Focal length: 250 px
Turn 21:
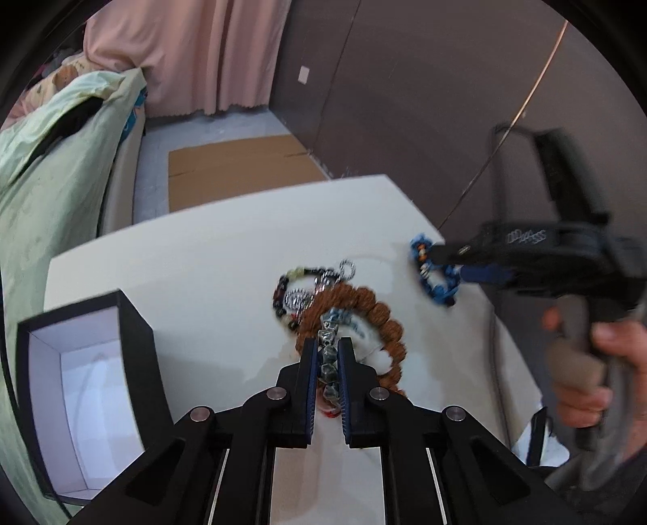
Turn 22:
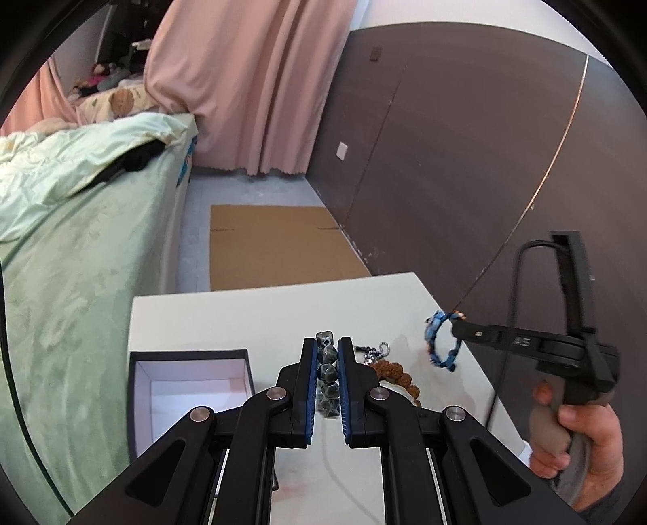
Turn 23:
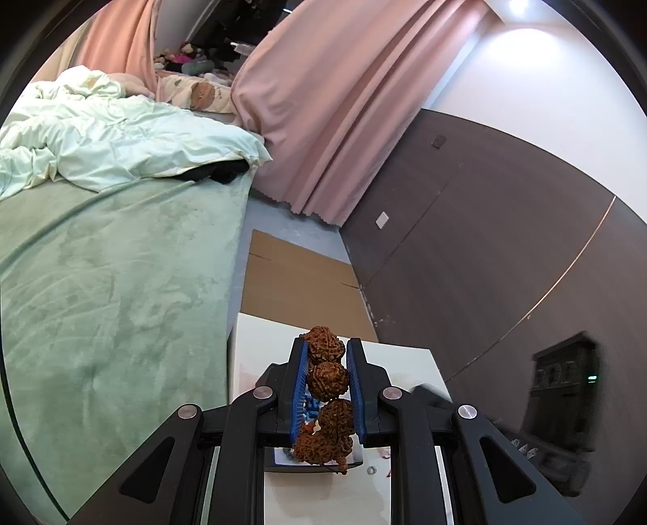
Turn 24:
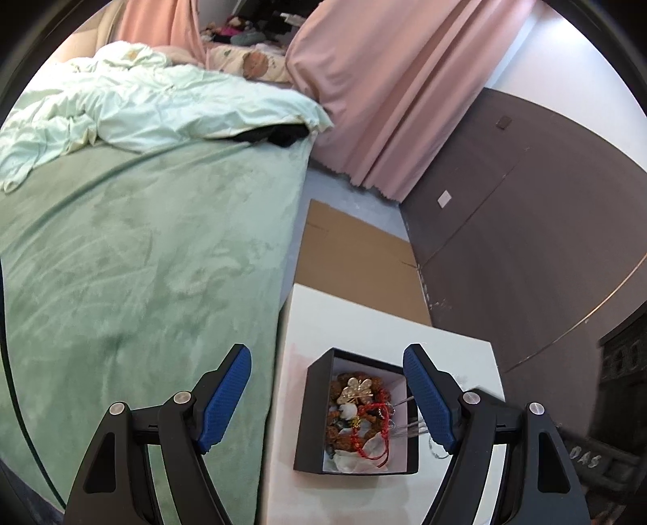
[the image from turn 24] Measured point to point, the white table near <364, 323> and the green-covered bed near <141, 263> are 30 centimetres apart.
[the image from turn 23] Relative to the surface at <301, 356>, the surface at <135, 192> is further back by 29 centimetres.
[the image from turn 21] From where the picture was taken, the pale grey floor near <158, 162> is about 88 centimetres away.
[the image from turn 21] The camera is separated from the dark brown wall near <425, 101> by 52 centimetres.
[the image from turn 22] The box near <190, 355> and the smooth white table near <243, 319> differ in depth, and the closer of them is the box.
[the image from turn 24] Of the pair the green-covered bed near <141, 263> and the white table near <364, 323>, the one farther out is the white table.
